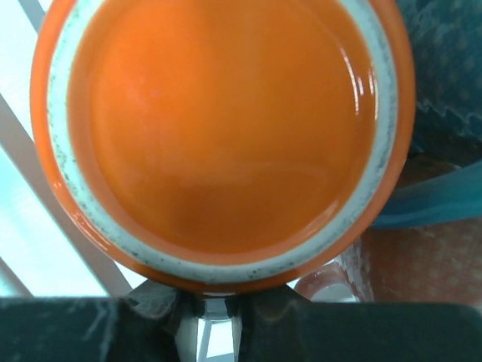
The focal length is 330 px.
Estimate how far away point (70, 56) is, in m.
0.07
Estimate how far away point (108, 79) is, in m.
0.07
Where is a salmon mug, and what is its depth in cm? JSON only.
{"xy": [222, 141], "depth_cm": 7.5}
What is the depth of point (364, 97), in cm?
7.0
